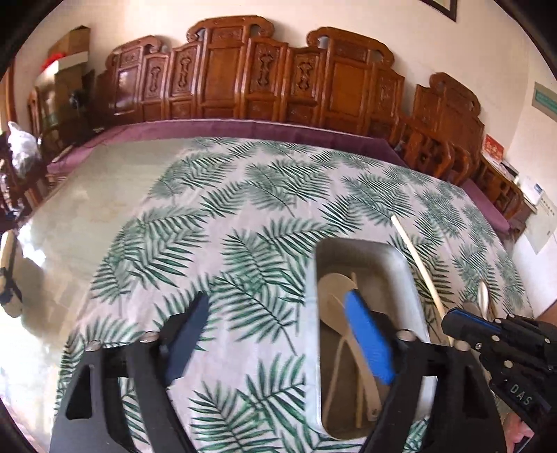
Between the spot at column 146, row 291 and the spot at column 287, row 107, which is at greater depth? The spot at column 287, row 107
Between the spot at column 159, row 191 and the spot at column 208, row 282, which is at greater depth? The spot at column 159, row 191
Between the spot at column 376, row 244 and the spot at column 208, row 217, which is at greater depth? The spot at column 208, row 217
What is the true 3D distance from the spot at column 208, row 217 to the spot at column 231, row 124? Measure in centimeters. Roughly 84.1 cm
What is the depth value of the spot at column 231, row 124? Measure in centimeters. Roughly 95.5 cm
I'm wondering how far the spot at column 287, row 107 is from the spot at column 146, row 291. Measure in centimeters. Roughly 113.1 cm
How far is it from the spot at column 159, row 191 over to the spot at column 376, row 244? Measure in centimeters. Roughly 37.4 cm
